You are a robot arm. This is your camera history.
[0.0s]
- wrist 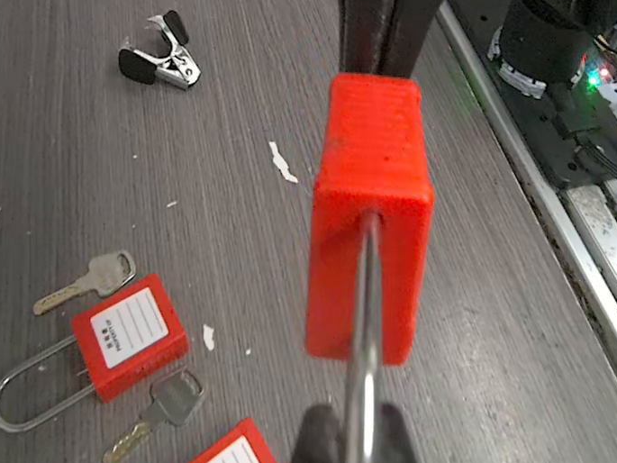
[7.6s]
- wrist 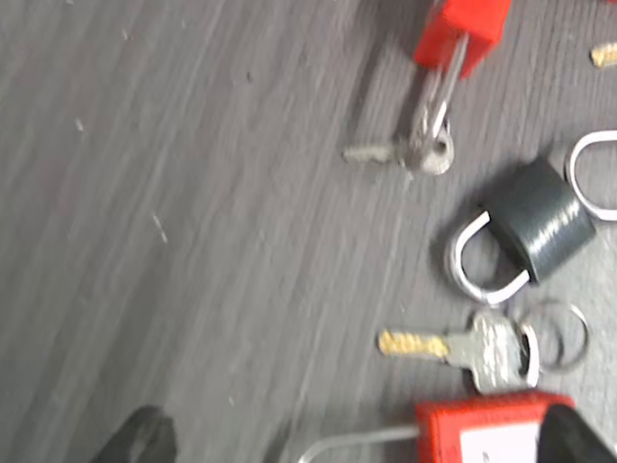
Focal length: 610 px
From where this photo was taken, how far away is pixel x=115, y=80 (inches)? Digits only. 8.3
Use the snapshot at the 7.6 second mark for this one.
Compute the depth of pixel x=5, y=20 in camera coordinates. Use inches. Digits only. 8.2
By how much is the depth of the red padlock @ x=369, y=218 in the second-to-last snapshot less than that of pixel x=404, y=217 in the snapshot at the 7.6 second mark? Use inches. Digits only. 4.4
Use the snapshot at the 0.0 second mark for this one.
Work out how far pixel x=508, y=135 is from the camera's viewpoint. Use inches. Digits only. 16.3
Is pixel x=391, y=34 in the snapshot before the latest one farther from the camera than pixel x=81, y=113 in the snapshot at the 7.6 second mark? No.
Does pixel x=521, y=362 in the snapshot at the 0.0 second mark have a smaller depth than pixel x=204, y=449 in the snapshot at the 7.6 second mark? No.
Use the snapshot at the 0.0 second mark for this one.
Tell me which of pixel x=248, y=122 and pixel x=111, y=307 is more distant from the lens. pixel x=248, y=122
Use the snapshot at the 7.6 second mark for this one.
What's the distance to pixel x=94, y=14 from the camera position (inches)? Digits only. 8.3
